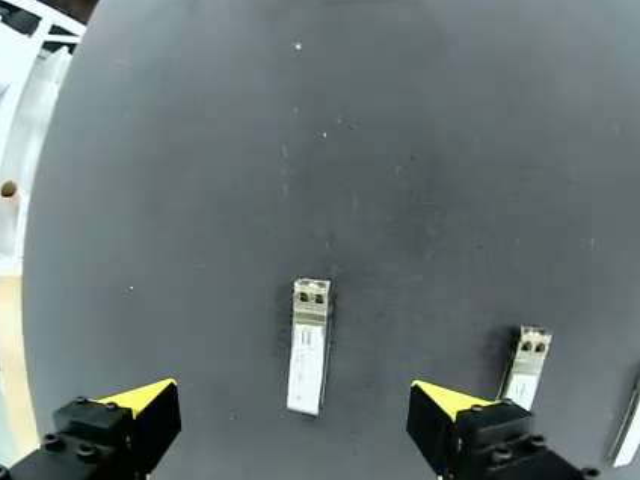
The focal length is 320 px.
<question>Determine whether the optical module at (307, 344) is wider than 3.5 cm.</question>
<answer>no</answer>
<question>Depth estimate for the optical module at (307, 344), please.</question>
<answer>about 0.128 m</answer>
